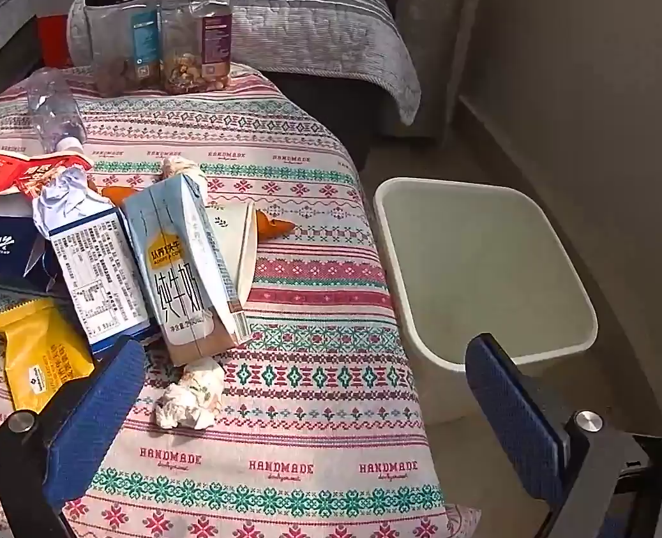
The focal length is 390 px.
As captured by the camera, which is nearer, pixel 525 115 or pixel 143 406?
pixel 143 406

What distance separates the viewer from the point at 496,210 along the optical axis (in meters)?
0.459

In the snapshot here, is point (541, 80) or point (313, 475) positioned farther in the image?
point (541, 80)

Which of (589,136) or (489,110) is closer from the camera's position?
(589,136)

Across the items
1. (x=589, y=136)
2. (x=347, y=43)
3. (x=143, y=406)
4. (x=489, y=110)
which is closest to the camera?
(x=143, y=406)

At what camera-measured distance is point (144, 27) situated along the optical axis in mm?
398

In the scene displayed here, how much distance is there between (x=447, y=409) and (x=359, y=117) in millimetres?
500

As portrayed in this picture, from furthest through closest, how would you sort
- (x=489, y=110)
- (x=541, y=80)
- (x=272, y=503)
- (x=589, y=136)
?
1. (x=489, y=110)
2. (x=541, y=80)
3. (x=589, y=136)
4. (x=272, y=503)

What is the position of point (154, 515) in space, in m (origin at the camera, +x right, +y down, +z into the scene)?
(-0.107, 0.159, 0.195)

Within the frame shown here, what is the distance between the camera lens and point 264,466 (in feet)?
0.750

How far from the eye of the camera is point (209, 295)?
232 mm

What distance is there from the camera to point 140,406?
0.237 metres

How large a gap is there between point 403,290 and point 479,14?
0.677 metres

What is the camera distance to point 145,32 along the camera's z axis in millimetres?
405

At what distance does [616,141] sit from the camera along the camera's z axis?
0.538m

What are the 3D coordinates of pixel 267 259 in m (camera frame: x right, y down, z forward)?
(-0.053, -0.008, 0.331)

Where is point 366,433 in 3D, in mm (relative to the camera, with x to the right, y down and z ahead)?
(25, 114, 254)

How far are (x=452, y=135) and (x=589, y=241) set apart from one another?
503mm

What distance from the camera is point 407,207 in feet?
1.439

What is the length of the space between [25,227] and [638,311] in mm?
851

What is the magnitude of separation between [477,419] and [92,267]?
533 mm

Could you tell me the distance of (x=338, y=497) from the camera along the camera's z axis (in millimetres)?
224

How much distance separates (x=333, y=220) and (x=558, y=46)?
0.657 meters
